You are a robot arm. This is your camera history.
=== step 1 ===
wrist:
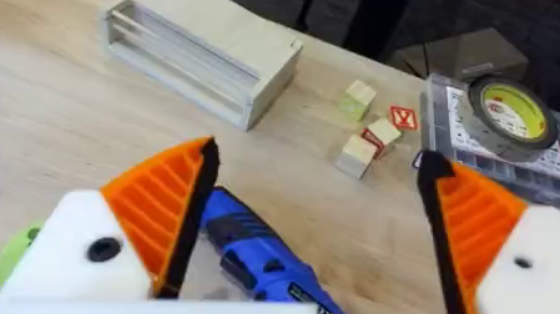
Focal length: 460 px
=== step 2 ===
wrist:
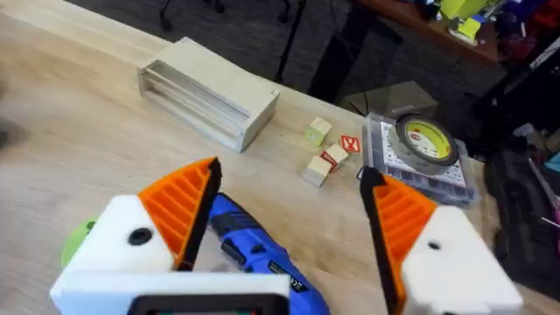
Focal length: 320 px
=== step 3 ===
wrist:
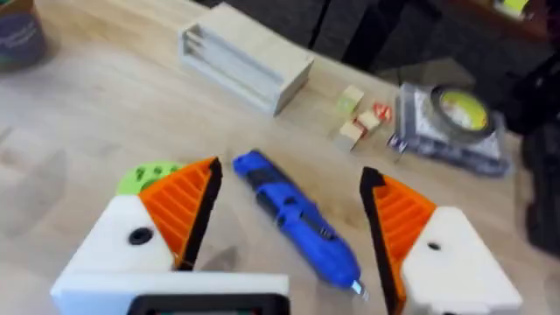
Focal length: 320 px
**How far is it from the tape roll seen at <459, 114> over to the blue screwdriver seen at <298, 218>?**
roughly 14.3 inches

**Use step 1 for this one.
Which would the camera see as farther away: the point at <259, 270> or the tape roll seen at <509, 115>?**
the tape roll seen at <509, 115>

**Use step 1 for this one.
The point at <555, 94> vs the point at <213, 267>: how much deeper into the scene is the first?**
roughly 69.1 inches

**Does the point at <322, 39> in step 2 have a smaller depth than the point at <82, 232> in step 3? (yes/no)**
no

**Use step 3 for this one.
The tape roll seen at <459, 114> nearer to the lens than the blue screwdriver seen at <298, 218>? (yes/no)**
no

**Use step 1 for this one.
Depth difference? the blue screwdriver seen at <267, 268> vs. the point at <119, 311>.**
roughly 10.4 inches

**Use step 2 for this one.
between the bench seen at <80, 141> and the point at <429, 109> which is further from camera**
the point at <429, 109>

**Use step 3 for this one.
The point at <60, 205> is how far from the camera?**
roughly 14.0 inches

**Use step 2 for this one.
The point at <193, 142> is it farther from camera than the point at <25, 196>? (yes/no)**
yes

